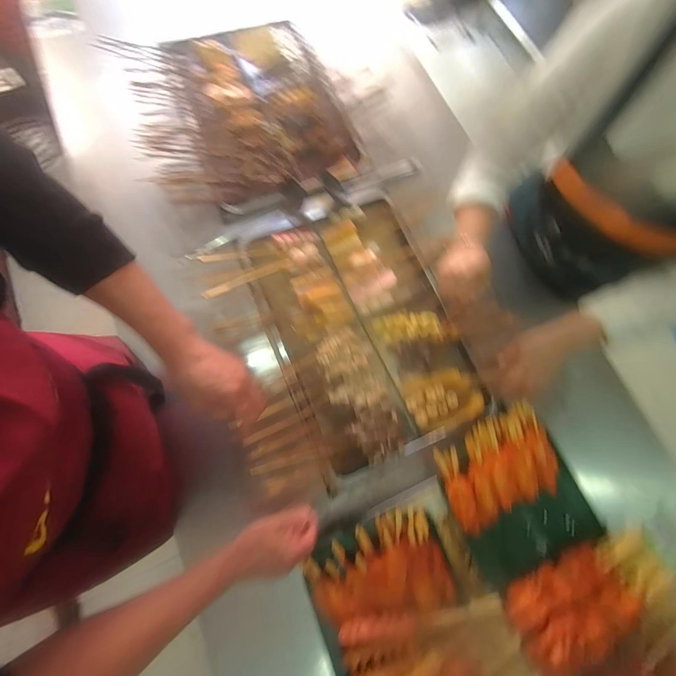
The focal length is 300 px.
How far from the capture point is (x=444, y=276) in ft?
1.78

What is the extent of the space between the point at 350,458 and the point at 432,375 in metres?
0.25

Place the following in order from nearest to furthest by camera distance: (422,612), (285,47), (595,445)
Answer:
(422,612) → (595,445) → (285,47)

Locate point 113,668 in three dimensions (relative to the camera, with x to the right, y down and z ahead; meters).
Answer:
(-0.232, 0.342, 0.305)

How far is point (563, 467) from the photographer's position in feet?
2.23

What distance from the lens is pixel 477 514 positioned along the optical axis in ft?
1.81

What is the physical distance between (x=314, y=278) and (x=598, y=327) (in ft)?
1.88

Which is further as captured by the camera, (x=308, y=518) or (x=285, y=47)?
(x=285, y=47)

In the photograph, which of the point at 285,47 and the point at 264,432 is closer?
the point at 264,432

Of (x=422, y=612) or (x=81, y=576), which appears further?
(x=422, y=612)

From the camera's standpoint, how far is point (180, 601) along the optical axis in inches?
14.36

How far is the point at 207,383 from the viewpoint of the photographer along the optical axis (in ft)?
1.22

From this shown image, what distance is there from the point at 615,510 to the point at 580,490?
6.0 cm

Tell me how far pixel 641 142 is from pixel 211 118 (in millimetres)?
939

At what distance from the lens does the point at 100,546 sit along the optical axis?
401mm

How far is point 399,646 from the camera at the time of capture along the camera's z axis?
0.50 metres

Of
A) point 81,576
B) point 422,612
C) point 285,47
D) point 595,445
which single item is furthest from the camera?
point 285,47

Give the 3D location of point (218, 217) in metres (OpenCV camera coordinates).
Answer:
(-0.300, -0.302, 0.739)

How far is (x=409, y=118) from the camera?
2.650 ft

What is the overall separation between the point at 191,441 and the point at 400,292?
621mm

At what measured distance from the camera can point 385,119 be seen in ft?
2.66

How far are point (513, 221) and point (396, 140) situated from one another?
40.0 cm

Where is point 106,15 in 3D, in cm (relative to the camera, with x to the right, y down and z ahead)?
(-84.2, -117.1, 107.4)
